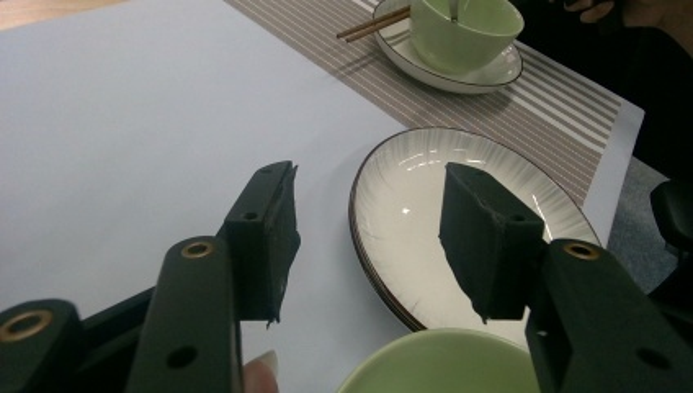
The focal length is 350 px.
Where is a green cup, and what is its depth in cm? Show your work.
Location: (458, 46)
Endpoints: (411, 36), (515, 36)
Span in pixels = 515 - 411 = 104 px
Physical span ≈ 10.4 cm
Depth = focal length × physical span / span in pixels = 350 × 10.4 / 104 = 35.0 cm
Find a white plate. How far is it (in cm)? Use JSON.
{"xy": [482, 81], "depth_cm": 39.1}
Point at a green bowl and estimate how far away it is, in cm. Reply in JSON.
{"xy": [442, 361], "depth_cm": 14.2}
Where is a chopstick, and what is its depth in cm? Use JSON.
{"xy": [355, 33], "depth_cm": 38.3}
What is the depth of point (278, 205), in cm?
8.9
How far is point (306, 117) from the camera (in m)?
0.316
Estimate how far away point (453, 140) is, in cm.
28.9
